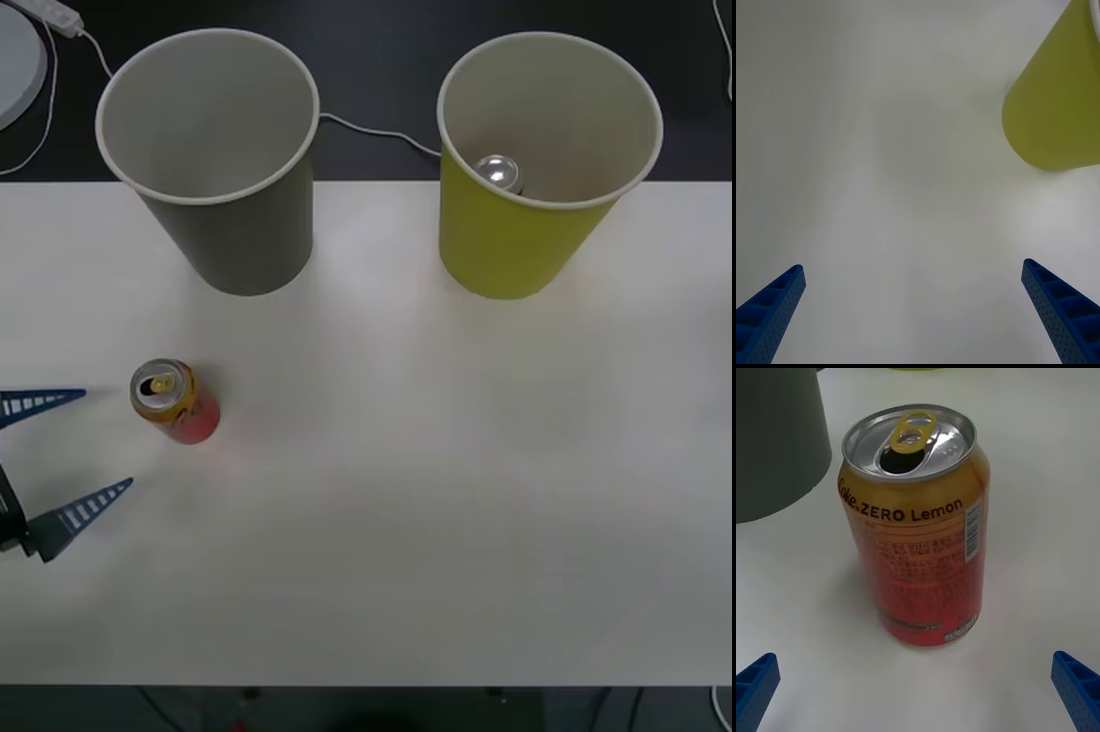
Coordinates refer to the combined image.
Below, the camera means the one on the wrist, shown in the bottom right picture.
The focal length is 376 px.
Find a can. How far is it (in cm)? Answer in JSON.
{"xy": [918, 536], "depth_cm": 14.9}
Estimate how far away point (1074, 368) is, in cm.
45.0
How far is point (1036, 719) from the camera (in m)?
0.19
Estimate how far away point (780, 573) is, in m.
0.28
